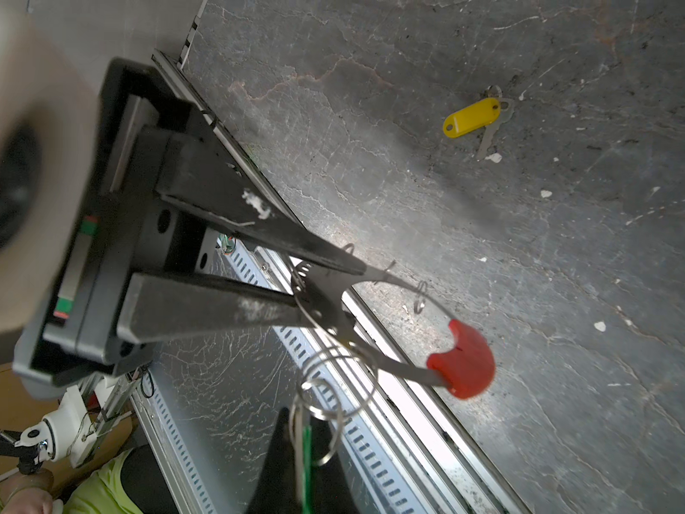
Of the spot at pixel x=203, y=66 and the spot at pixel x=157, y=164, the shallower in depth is the spot at pixel x=157, y=164.
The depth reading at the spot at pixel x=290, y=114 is 38.5 cm.
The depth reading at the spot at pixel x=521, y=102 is 28.4 cm.
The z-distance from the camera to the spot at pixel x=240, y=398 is 45.0 cm.
